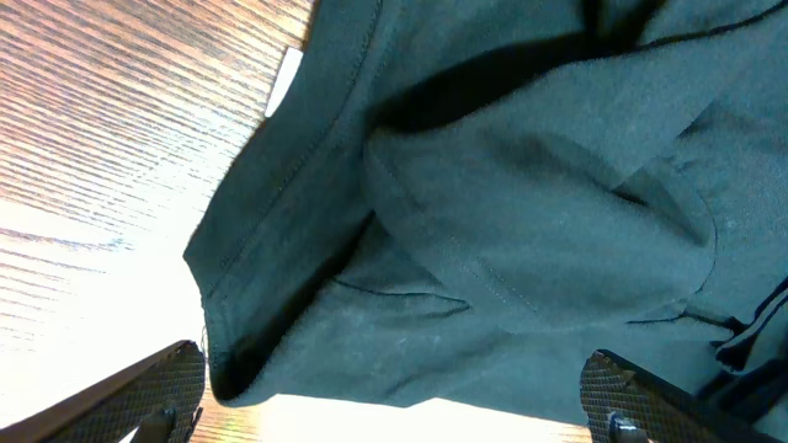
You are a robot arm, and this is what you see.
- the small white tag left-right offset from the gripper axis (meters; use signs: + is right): -0.035
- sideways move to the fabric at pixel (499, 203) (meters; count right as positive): 0.039
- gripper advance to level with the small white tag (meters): 0.076
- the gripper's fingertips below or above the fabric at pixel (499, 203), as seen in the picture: below
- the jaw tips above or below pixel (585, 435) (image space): above
